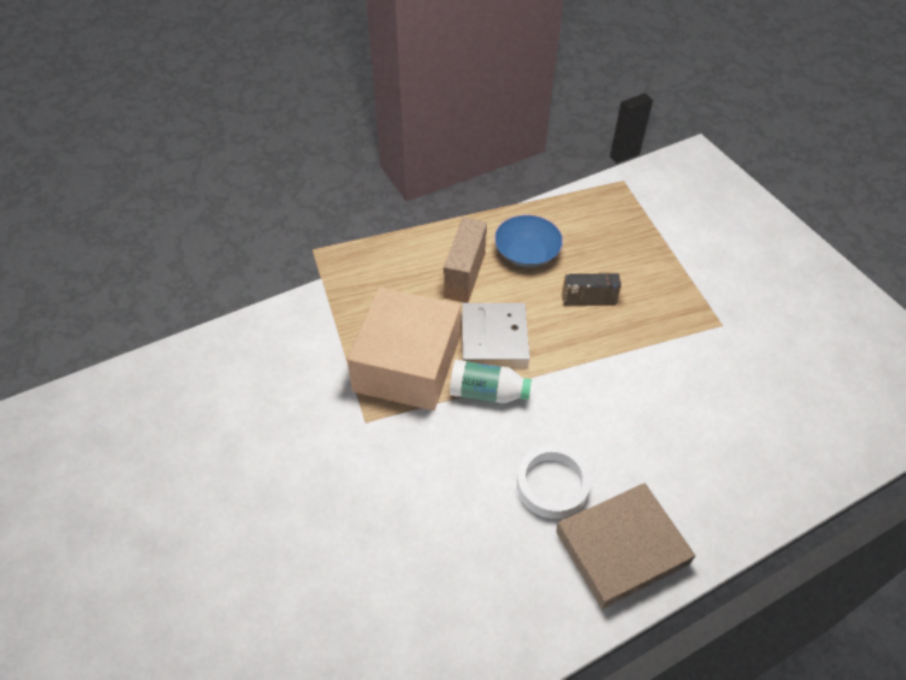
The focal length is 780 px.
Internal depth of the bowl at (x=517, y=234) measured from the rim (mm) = 32
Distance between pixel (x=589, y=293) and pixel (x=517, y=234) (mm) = 181
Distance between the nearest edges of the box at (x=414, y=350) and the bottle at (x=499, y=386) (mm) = 12
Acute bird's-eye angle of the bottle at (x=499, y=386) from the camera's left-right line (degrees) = 10
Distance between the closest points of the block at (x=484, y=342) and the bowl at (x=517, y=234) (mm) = 73
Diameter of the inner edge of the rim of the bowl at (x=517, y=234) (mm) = 109
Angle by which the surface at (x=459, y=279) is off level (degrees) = 90
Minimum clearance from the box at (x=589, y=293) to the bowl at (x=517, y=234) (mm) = 45
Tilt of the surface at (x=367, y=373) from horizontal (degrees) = 90
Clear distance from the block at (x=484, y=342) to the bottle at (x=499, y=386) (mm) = 9
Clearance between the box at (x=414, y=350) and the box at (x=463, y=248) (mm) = 68
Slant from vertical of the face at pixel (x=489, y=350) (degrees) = 90
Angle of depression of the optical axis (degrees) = 53
